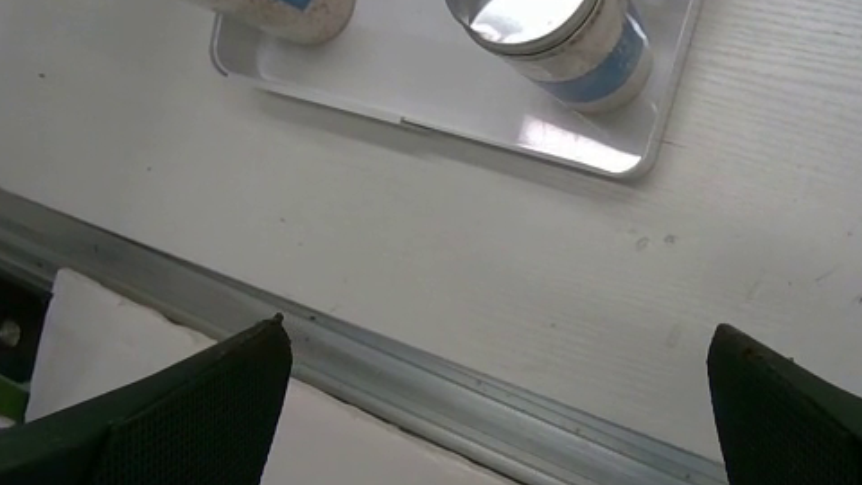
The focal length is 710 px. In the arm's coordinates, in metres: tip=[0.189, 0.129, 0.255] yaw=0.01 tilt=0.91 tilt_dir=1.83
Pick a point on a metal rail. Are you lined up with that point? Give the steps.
Metal rail: pixel (491, 426)
Where the gripper would land if lowered vertically: (650, 283)
Gap right in the image ≈ -0.094 m
Gap up in the image ≈ -0.088 m
Image right, in the arm's axes = (cos(yaw), sin(yaw)) = (cos(0.01), sin(0.01)) = (1.000, 0.010)
Image up, in the arm's axes = (-sin(yaw), cos(yaw)) = (-0.010, 1.000)
Move = gap right * image right + gap up * image up = -0.094 * (1.000, 0.010) + (-0.088) * (-0.010, 1.000) = (-0.093, -0.089) m
Goal = tip + move = (0.189, 0.129) + (-0.093, -0.089) = (0.096, 0.040) m
Length of the move = sqrt((-0.093)^2 + (-0.089)^2) = 0.129 m
Lined up (within 0.02 m)? 0.129 >= 0.02, so no
